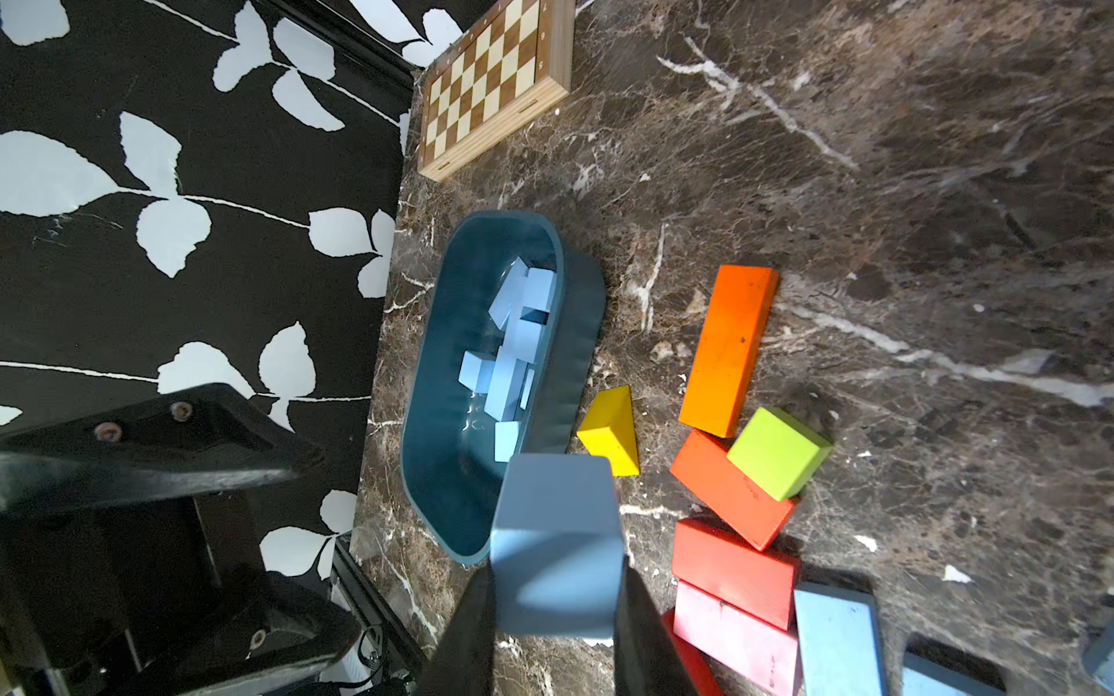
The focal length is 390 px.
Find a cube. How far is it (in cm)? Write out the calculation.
Location: (779, 453)
Edge pixels: (755, 482), (800, 422)
Size in the image = √((800 - 755)² + (482 - 422)²) = 75 px
Actual size ≈ 3.4 cm
Distance from the camera = focal length × actual size / size in the image = 390 × 3.4 / 75 = 17.7 cm
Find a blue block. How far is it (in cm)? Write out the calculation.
Location: (559, 561)
Edge pixels: (491, 541), (623, 549)
Size in the image = √((623 - 491)² + (549 - 541)²) = 132 px
Actual size ≈ 3.0 cm
Distance from the camera = focal length × actual size / size in the image = 390 × 3.0 / 132 = 8.9 cm
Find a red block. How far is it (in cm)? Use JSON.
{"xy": [756, 515], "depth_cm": 19.9}
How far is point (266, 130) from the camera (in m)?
0.542
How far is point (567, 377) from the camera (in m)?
0.276
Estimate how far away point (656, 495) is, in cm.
25.5
